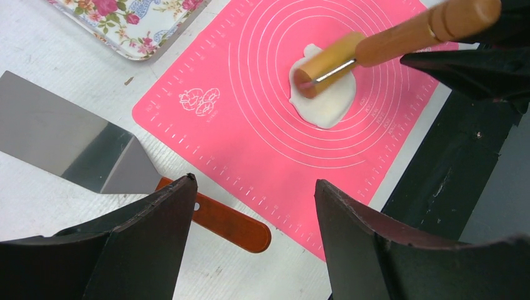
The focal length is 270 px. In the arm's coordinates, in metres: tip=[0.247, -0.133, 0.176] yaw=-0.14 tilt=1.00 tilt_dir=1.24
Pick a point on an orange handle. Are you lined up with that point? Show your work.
Orange handle: at (229, 223)
Where the gripper would land if it went straight down: (219, 180)
Offset right in the image ≈ 0.000 m
Offset up in the image ≈ -0.035 m
Image right, in the arm's axes = (cos(yaw), sin(yaw)) = (cos(-0.14), sin(-0.14)) = (0.990, -0.140)
Image up, in the arm's axes = (-sin(yaw), cos(yaw)) = (0.140, 0.990)
Move = offset right × image right + offset up × image up = 0.000 × (0.990, -0.140) + (-0.035) × (0.140, 0.990) = (-0.005, -0.035) m
Target = tip + move = (0.247, -0.133) + (-0.005, -0.035) = (0.242, -0.168) m
Length of the move = √((-0.005)² + (-0.035)²) = 0.035 m
Lined up (within 0.02 m)? 0.035 ≥ 0.02, so no
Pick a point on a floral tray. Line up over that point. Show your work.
Floral tray: at (133, 24)
Where the gripper would land if it went straight down: (219, 180)
Offset right in the image ≈ -0.099 m
Offset up in the image ≈ 0.170 m
Image right, in the arm's axes = (cos(yaw), sin(yaw)) = (cos(-0.14), sin(-0.14)) = (0.990, -0.140)
Image up, in the arm's axes = (-sin(yaw), cos(yaw)) = (0.140, 0.990)
Move = offset right × image right + offset up × image up = -0.099 × (0.990, -0.140) + 0.170 × (0.140, 0.990) = (-0.074, 0.182) m
Target = tip + move = (0.247, -0.133) + (-0.074, 0.182) = (0.173, 0.049) m
Length of the move = √((-0.074)² + 0.182²) = 0.196 m
Lined up before moving (within 0.02 m)? 0.196 ≥ 0.02, so no
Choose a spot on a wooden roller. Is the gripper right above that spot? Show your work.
Wooden roller: at (457, 19)
Where the gripper would land if it went straight down: (219, 180)
Offset right in the image ≈ 0.141 m
Offset up in the image ≈ 0.114 m
Image right, in the arm's axes = (cos(yaw), sin(yaw)) = (cos(-0.14), sin(-0.14)) = (0.990, -0.140)
Image up, in the arm's axes = (-sin(yaw), cos(yaw)) = (0.140, 0.990)
Move = offset right × image right + offset up × image up = 0.141 × (0.990, -0.140) + 0.114 × (0.140, 0.990) = (0.156, 0.093) m
Target = tip + move = (0.247, -0.133) + (0.156, 0.093) = (0.403, -0.040) m
Length of the move = √(0.156² + 0.093²) = 0.182 m
Lined up (within 0.02 m)? 0.182 ≥ 0.02, so no
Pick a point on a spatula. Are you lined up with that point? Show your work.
Spatula: at (59, 137)
Where the gripper would land if it went straight down: (219, 180)
Offset right in the image ≈ -0.161 m
Offset up in the image ≈ 0.042 m
Image right, in the arm's axes = (cos(yaw), sin(yaw)) = (cos(-0.14), sin(-0.14)) = (0.990, -0.140)
Image up, in the arm's axes = (-sin(yaw), cos(yaw)) = (0.140, 0.990)
Move = offset right × image right + offset up × image up = -0.161 × (0.990, -0.140) + 0.042 × (0.140, 0.990) = (-0.154, 0.064) m
Target = tip + move = (0.247, -0.133) + (-0.154, 0.064) = (0.093, -0.069) m
Length of the move = √((-0.154)² + 0.064²) = 0.167 m
Lined up (within 0.02 m)? 0.167 ≥ 0.02, so no
